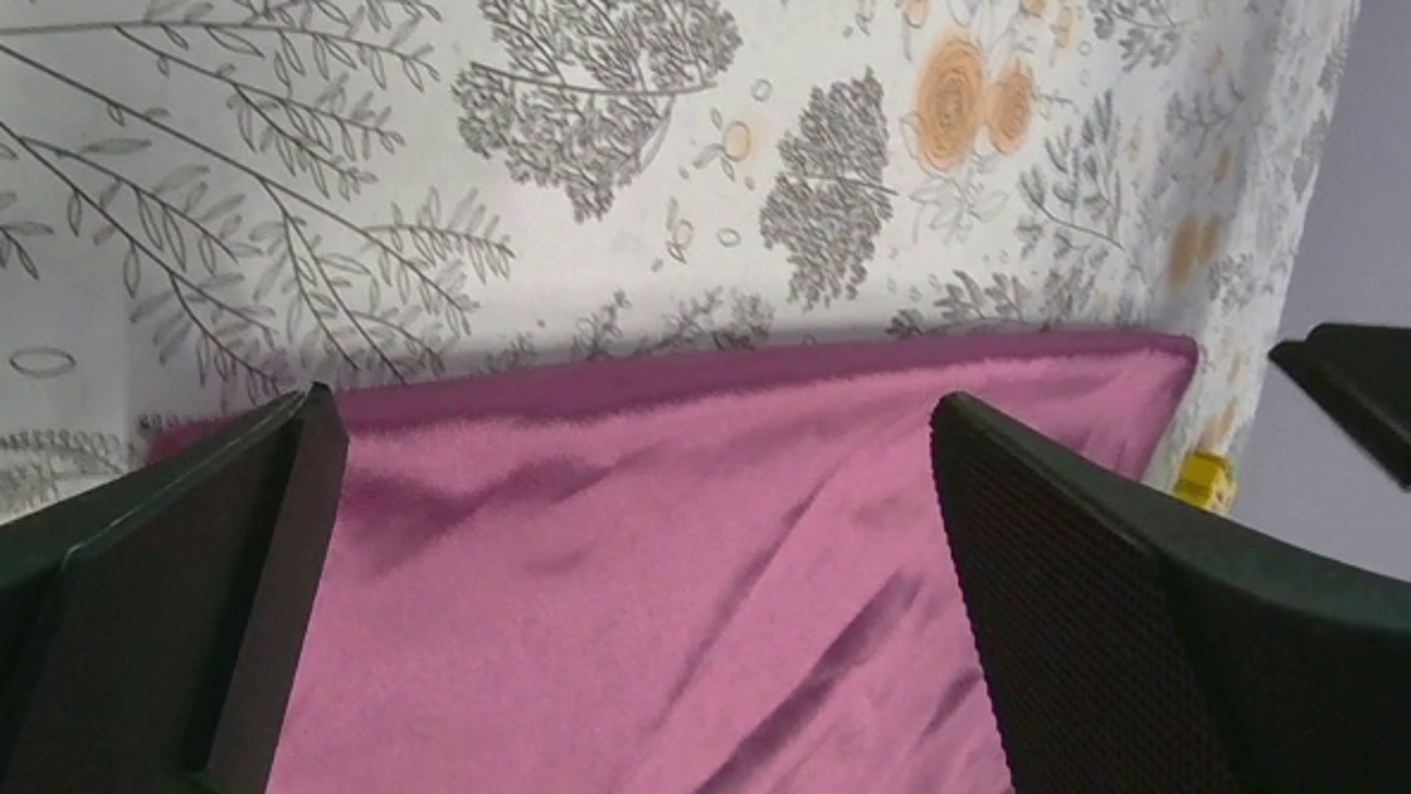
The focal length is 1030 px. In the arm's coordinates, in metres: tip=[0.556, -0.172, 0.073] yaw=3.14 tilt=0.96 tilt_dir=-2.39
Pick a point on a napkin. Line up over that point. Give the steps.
Napkin: pixel (678, 621)
Where the gripper would land: (419, 321)
Error right in the picture ≈ 0.064 m
Error up in the picture ≈ -0.091 m
Picture right, in the arm's axes = (cos(yaw), sin(yaw)) = (cos(3.14), sin(3.14)) = (-1.000, 0.002)
Picture up, in the arm's axes = (-sin(yaw), cos(yaw)) = (-0.002, -1.000)
Move = error right × picture right + error up × picture up = 0.064 × (-1.000, 0.002) + (-0.091) × (-0.002, -1.000) = (-0.064, 0.091) m
Target = tip + move = (0.556, -0.172) + (-0.064, 0.091) = (0.492, -0.081) m
Distance to move = √((-0.064)² + 0.091²) = 0.111 m
Lined up before moving (within 0.02 m)? 0.111 ≥ 0.02, so no
